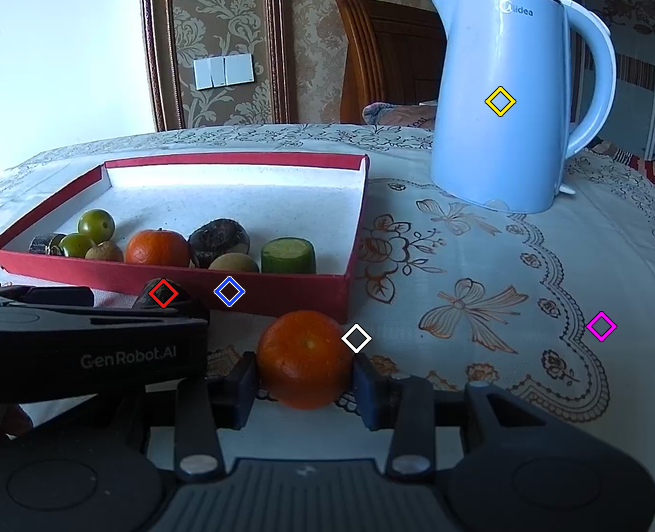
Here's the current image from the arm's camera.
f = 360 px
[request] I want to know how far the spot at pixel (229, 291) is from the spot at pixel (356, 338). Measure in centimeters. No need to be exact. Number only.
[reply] 7
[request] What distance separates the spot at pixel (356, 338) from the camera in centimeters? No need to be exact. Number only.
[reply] 19
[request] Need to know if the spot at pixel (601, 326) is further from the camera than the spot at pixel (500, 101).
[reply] no
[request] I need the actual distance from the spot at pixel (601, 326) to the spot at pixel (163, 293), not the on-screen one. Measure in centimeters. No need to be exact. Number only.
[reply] 27
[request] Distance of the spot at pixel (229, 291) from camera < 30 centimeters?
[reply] yes
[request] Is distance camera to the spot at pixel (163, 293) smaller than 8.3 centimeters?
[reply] no
